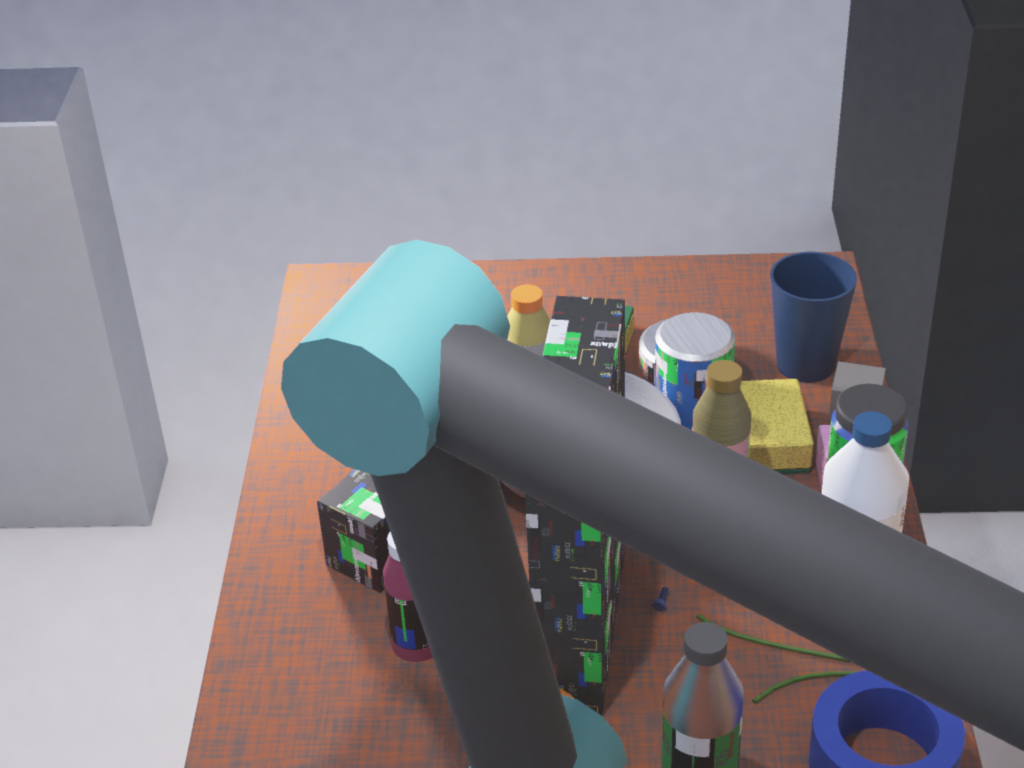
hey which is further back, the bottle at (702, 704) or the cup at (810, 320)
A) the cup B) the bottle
A
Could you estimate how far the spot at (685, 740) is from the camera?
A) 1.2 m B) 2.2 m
A
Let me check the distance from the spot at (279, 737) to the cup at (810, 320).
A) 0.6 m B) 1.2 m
A
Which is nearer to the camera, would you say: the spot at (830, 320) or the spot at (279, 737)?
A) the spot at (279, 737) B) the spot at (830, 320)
A
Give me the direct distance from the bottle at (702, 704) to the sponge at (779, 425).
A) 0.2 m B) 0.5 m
B
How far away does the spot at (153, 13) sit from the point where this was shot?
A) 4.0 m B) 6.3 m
A
